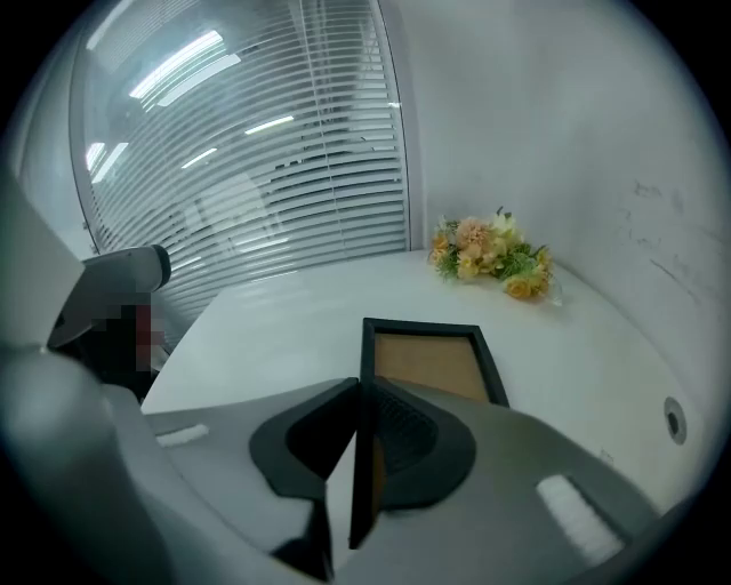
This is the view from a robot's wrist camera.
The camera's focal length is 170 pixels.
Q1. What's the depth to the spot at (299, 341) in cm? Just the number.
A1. 21.5

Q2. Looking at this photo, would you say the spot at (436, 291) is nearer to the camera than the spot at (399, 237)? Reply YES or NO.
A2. YES

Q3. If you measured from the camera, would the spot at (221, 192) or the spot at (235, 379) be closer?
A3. spot at (235, 379)

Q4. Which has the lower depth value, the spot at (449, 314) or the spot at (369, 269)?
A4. spot at (449, 314)

